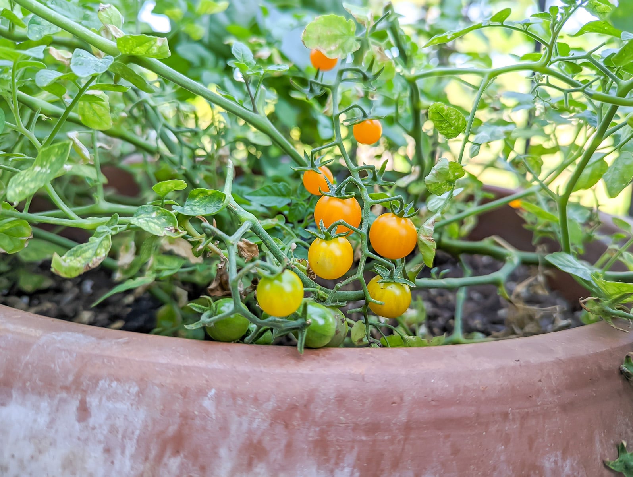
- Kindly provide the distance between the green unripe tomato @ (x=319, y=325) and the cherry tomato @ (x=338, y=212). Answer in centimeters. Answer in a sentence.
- The distance separating the green unripe tomato @ (x=319, y=325) and the cherry tomato @ (x=338, y=212) is roughly 5.5 cm.
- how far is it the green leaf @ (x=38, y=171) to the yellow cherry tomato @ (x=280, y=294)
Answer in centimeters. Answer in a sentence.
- Taking depth into account, the green leaf @ (x=38, y=171) and the yellow cherry tomato @ (x=280, y=294) are 11.8 cm apart.
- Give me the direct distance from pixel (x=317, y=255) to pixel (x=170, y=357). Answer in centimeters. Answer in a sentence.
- The direct distance between pixel (x=317, y=255) and pixel (x=170, y=357) works out to 8.0 cm.
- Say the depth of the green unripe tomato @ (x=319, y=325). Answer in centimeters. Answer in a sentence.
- Along the camera's viewing axis, the green unripe tomato @ (x=319, y=325) is 27.4 cm out.
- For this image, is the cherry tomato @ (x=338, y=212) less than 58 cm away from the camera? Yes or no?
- Yes.
